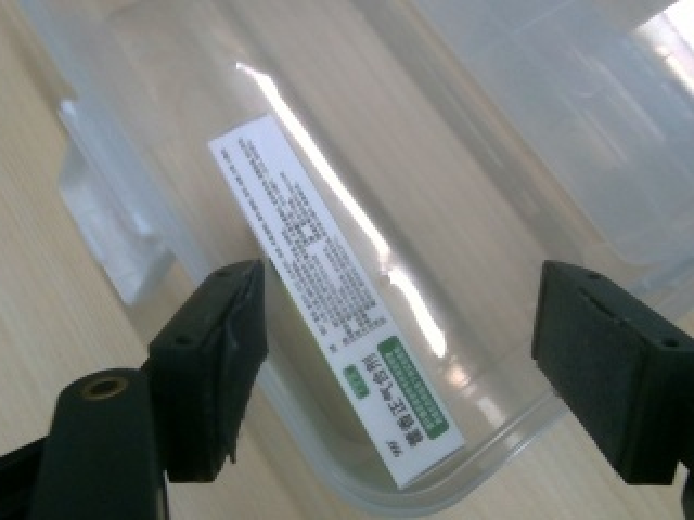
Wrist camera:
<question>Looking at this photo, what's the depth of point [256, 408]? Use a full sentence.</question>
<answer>Point [256, 408] lies at roughly 252 mm from the camera.</answer>
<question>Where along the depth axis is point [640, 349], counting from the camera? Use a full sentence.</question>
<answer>From the viewpoint of this photo, point [640, 349] is 69 mm away.</answer>
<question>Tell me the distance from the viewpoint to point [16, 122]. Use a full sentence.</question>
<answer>The estimated depth of point [16, 122] from the camera is 276 mm.</answer>
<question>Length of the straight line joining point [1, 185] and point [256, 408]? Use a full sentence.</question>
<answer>A string stretched from point [1, 185] to point [256, 408] would measure 192 mm.</answer>
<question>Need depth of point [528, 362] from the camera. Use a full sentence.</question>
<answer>Looking through the camera, point [528, 362] is about 265 mm away.</answer>
